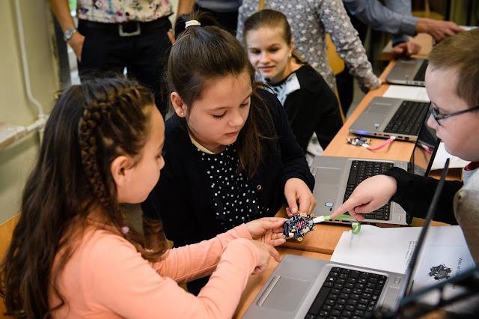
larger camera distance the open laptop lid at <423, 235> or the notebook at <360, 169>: the notebook
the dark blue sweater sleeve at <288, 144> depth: 2.0 m
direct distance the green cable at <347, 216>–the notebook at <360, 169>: 0.3 m
